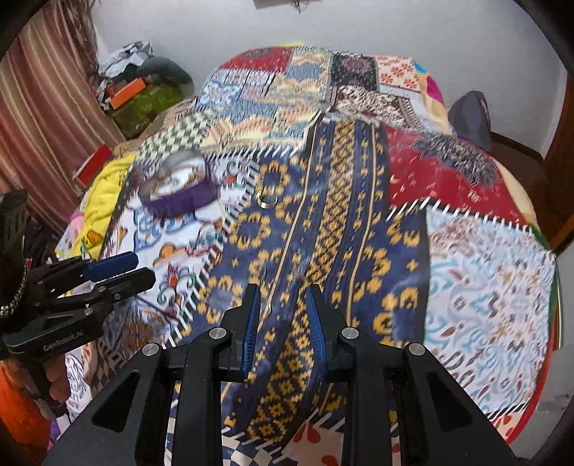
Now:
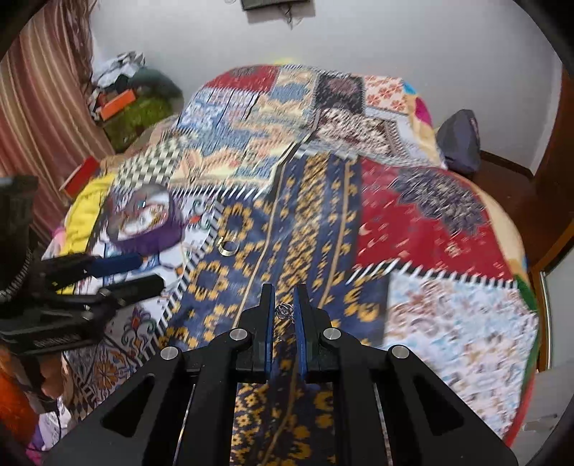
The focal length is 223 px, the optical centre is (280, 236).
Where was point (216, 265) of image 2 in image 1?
[257, 215]
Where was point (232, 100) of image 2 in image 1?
[249, 79]
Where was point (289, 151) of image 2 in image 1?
[316, 117]
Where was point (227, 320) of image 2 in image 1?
[272, 264]
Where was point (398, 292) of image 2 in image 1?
[434, 223]
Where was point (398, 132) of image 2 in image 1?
[411, 108]
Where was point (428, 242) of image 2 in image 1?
[453, 187]
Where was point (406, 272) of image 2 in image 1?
[438, 209]
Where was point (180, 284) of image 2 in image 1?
[220, 236]
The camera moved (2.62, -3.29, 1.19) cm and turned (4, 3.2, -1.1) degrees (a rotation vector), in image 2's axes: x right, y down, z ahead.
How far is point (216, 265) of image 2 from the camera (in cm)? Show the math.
In image 1: (257, 215)
Lens distortion: small
Without the rotation = (257, 215) rotated by (-4, -3.2, 1.1) degrees = (245, 230)
Disparity in y = 230 - 265 = -35 px
Pixels from centre = 230 - 236 = -6 px
Depth = (focal length · move down - pixels from centre · move ahead) / disparity = (223 · (-3.29) - (-6) · 1.19) / (-35) = (-733.67 - (-7.14)) / (-35) = -726.53 / (-35) = 20.8 cm
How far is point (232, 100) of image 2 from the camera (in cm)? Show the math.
In image 1: (249, 79)
Lens distortion: too large to triangulate
Depth ≈ 56.5 cm
